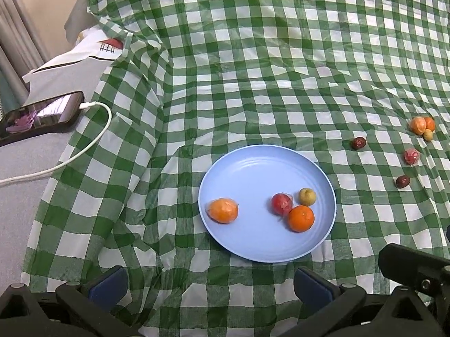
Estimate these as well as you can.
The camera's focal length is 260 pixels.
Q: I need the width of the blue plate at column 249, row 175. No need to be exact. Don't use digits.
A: eight inches
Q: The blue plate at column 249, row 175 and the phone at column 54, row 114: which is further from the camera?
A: the blue plate
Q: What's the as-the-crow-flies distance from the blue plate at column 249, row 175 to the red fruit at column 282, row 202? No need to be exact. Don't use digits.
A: three inches
